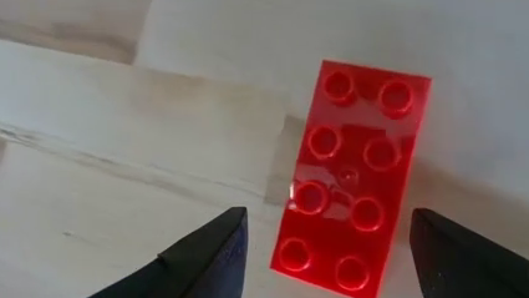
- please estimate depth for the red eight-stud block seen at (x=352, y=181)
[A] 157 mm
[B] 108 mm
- B
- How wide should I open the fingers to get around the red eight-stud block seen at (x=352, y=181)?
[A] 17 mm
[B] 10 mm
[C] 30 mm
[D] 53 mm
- C
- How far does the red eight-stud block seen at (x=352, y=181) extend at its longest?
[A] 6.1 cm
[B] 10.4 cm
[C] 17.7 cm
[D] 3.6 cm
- A
